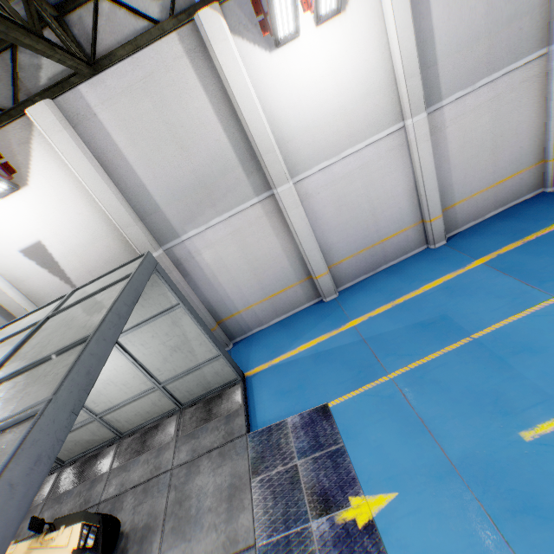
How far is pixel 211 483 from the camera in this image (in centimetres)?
587

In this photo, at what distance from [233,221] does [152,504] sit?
6973 millimetres

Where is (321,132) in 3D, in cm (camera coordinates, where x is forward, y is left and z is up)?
(727, -117, 380)

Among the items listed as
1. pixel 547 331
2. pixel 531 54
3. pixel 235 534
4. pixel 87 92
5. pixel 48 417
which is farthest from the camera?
pixel 531 54

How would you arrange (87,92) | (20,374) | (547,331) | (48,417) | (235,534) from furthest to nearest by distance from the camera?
(87,92) → (547,331) → (235,534) → (20,374) → (48,417)

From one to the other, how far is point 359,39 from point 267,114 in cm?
272

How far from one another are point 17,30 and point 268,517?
8429 millimetres

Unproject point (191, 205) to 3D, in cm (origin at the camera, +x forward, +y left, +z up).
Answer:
(751, 231, 194)

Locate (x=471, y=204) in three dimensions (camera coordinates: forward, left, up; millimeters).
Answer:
(9000, -6314, 2348)

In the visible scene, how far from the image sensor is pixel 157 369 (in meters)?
7.32

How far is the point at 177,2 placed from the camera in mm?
5742

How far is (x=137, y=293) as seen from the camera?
4.91 m

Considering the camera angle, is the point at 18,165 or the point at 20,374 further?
the point at 18,165

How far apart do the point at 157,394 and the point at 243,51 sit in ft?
29.0

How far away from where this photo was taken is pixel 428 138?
7586 millimetres

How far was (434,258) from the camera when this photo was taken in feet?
29.1

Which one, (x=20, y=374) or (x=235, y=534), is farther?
(x=235, y=534)

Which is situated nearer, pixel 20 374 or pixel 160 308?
pixel 20 374

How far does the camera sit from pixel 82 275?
25.7ft

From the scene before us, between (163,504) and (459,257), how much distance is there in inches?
393

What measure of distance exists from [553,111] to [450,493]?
10255 mm

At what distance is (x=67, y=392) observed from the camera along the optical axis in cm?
284

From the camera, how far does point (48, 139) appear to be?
20.8ft
